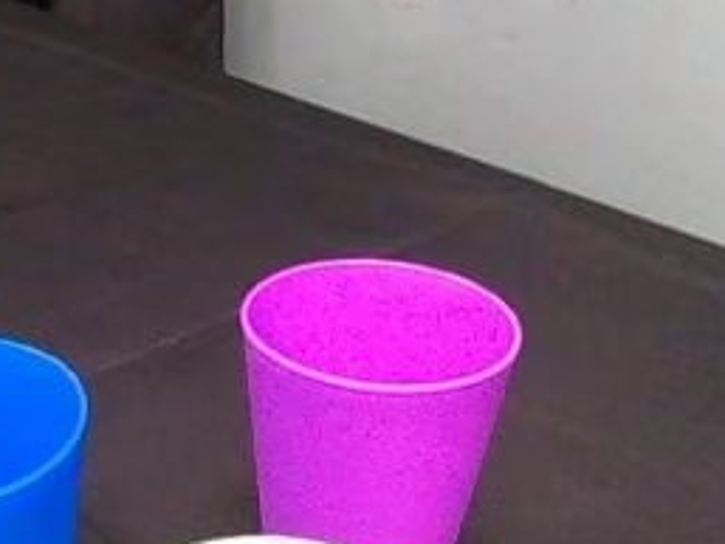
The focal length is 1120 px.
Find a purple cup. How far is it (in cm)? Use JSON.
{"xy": [342, 421], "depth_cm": 23.5}
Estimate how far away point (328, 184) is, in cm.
55.0
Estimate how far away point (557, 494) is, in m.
0.335
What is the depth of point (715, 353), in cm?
41.1
